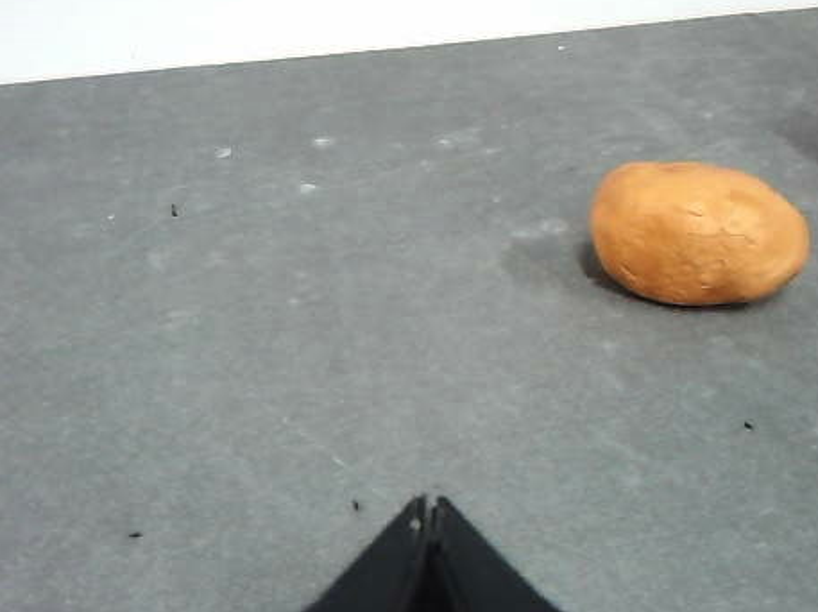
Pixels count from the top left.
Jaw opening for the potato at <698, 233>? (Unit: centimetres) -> Around 6.3 centimetres across.
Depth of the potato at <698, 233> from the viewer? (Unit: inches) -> 13.3 inches, roughly.
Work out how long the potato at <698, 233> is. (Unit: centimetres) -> 9.1 centimetres end to end.
